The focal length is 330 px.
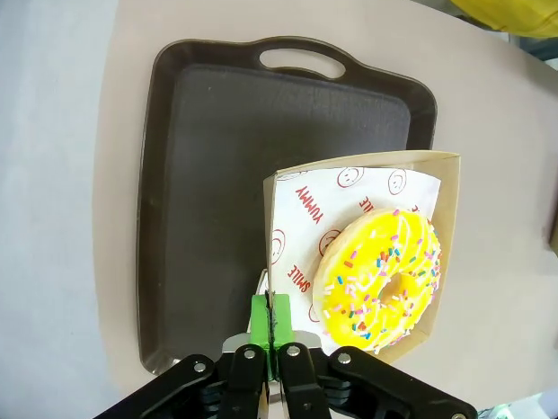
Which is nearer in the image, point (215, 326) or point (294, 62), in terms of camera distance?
point (294, 62)

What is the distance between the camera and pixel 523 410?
0.601 meters

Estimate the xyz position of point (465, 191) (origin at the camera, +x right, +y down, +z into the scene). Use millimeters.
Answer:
(223, -22, 346)

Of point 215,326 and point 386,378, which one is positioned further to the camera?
point 215,326

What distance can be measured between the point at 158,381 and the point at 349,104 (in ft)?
0.995

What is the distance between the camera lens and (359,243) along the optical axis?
0.504ft

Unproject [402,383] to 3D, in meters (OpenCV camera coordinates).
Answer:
(0.037, 0.052, 0.083)

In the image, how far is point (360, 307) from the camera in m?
0.164

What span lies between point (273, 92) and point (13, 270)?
0.864 metres

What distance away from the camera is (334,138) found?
32.5cm

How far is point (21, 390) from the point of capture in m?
0.789

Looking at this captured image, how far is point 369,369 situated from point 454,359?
42.9 centimetres

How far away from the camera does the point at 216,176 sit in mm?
328

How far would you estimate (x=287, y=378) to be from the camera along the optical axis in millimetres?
88

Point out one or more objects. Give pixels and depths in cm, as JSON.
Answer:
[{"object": "yellow donut", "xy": [380, 280], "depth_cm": 16.5}]

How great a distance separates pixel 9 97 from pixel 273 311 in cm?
89.9

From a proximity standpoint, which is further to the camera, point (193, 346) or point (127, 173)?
point (193, 346)

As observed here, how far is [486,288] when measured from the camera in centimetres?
37.8
